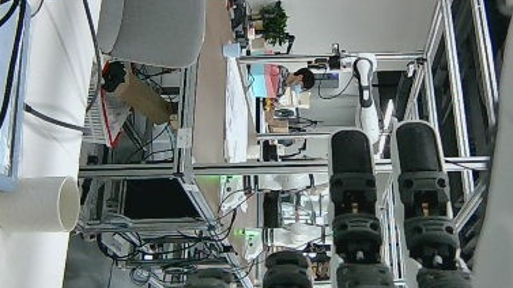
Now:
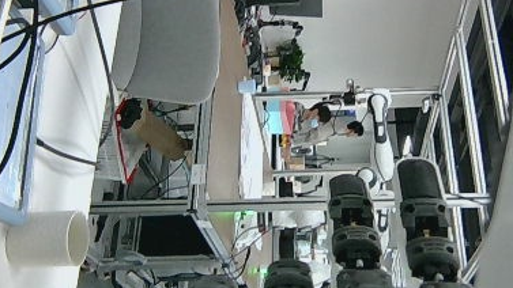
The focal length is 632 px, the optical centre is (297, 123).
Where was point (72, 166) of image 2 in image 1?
[60, 131]
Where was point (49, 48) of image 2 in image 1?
[35, 12]
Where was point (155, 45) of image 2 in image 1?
[140, 8]
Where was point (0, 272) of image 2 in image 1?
out of view
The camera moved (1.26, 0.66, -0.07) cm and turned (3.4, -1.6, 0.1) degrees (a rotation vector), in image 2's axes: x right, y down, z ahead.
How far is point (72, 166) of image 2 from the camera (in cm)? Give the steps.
In image 1: (60, 131)
Lens distortion: small
Corrected for the turn = (60, 131) rotated by (-3.4, 1.6, -0.1) degrees = (79, 169)
Shift in x = 79 − 72 = 7 px, too small to triangulate
Depth by eye ≈ 117.3 cm
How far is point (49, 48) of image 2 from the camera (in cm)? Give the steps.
In image 1: (35, 12)
Lens distortion: small
Corrected for the turn = (35, 12) rotated by (-3.4, 1.6, -0.1) degrees = (57, 52)
Shift in x = 57 − 49 = 8 px, too small to triangulate
Depth by eye ≈ 108.1 cm
